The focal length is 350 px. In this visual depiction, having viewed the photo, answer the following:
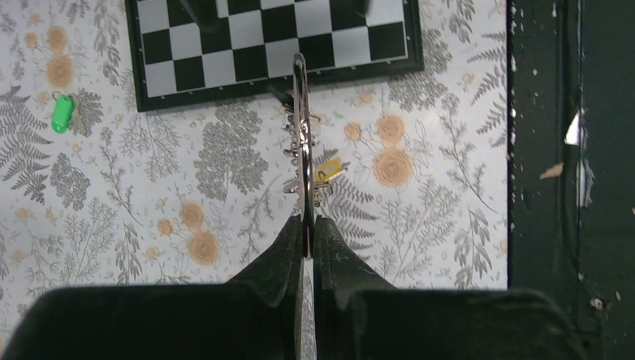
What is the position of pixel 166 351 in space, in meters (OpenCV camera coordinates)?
(-0.013, 0.015, 0.029)

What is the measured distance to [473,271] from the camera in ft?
1.18

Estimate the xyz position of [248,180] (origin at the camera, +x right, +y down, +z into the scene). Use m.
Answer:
(-0.079, 0.000, 0.399)

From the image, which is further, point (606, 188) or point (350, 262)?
point (606, 188)

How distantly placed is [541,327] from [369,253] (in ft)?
1.17

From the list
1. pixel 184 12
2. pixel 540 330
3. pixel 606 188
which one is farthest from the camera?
pixel 184 12

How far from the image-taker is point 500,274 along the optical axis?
1.162 feet

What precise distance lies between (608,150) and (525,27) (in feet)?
0.47

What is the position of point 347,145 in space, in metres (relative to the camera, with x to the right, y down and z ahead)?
(0.032, -0.037, 0.376)

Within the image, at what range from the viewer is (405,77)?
0.36 metres

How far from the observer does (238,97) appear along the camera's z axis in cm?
37.5

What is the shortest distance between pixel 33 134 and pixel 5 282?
206mm

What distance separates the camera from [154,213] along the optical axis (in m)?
0.42

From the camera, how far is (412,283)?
1.217ft

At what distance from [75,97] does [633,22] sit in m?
0.61

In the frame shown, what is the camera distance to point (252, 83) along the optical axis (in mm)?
371

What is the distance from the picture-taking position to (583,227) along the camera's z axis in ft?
1.10

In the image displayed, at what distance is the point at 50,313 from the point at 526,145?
39.1cm

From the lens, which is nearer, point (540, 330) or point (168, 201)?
point (540, 330)

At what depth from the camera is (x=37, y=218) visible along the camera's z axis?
454mm

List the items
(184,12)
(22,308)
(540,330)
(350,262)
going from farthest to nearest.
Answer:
(22,308)
(184,12)
(350,262)
(540,330)

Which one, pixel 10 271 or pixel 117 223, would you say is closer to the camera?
pixel 117 223

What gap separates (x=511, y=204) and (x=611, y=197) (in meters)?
0.09
